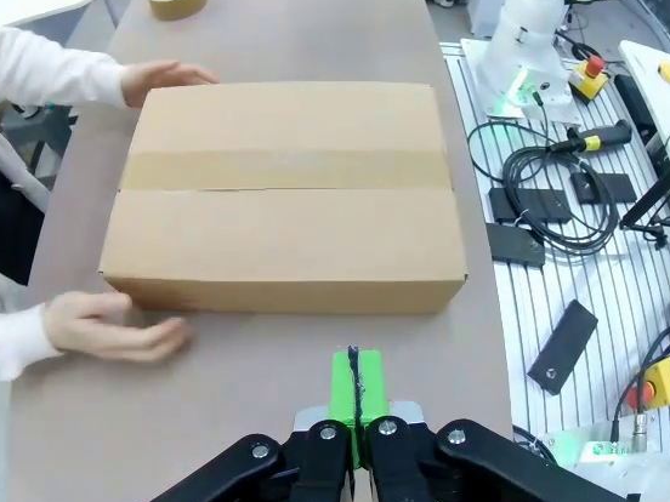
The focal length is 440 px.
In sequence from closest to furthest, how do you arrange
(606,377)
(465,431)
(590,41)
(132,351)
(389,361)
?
(465,431) → (132,351) → (389,361) → (606,377) → (590,41)

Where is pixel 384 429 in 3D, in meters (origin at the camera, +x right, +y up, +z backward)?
(0.012, -0.044, -0.102)

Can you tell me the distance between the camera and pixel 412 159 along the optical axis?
44.6 cm

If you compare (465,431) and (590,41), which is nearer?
(465,431)

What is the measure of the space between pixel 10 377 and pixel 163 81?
41.7cm

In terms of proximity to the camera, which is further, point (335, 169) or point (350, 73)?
point (350, 73)

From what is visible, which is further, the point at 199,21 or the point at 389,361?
the point at 199,21

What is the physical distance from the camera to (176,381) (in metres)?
0.44

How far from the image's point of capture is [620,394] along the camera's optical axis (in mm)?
584

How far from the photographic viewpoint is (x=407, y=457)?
9.0 centimetres

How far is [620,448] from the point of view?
487 millimetres

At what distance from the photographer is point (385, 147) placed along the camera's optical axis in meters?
0.45

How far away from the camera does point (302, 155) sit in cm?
44.4

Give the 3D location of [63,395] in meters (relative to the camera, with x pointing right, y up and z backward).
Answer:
(-0.314, -0.171, -0.425)

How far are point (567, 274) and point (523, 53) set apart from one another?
411mm

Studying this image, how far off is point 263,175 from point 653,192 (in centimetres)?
56.6

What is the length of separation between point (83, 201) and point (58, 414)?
0.938 ft

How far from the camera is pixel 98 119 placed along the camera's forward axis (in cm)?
59.6

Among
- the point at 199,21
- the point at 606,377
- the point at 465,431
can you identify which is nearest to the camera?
the point at 465,431

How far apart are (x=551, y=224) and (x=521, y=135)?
0.20m

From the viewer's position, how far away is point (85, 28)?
2017mm

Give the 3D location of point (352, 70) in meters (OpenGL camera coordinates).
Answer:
(0.029, 0.278, -0.641)

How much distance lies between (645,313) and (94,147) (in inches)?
37.55
